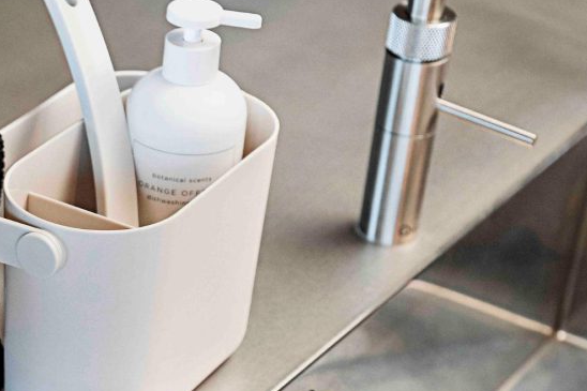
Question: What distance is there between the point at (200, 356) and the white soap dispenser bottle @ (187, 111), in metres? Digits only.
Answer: 0.14

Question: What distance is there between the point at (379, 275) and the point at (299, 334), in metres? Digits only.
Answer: 0.10

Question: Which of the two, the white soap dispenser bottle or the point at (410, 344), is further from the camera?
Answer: point at (410, 344)

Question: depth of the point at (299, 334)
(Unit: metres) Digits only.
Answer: 1.34

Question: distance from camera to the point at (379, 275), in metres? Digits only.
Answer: 1.41

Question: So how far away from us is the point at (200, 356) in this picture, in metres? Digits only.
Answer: 1.24

